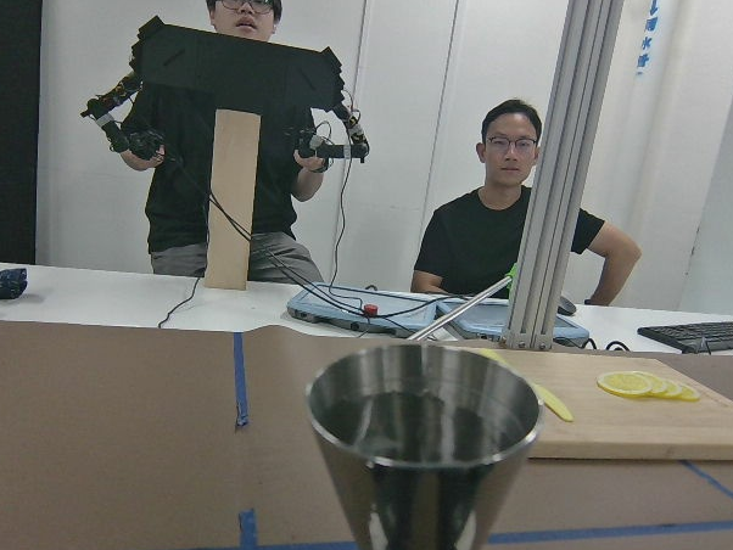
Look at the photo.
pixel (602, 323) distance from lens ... 5 feet
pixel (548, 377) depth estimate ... 2 feet
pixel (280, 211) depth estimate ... 6 feet
